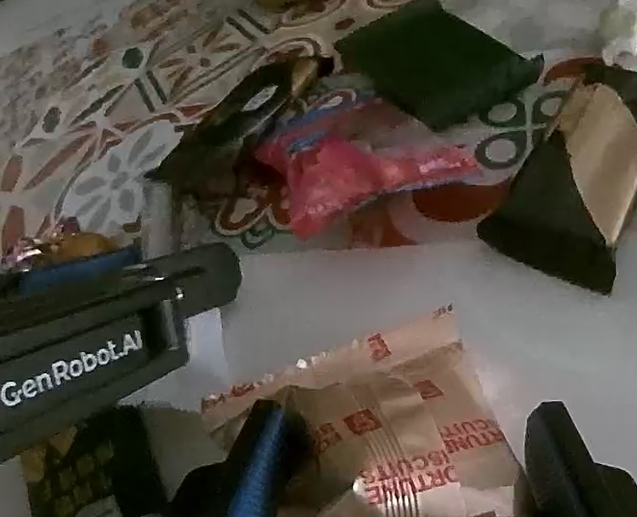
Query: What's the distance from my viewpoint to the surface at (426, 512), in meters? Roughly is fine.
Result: 0.09 m.
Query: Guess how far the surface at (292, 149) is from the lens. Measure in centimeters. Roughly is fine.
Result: 19 cm.
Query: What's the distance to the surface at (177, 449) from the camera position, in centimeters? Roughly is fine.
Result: 16 cm.
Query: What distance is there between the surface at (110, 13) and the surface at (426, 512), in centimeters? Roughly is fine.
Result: 49 cm.
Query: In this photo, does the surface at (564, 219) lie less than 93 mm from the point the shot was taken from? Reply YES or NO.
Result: NO.
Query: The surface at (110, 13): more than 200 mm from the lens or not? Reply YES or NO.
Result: YES.
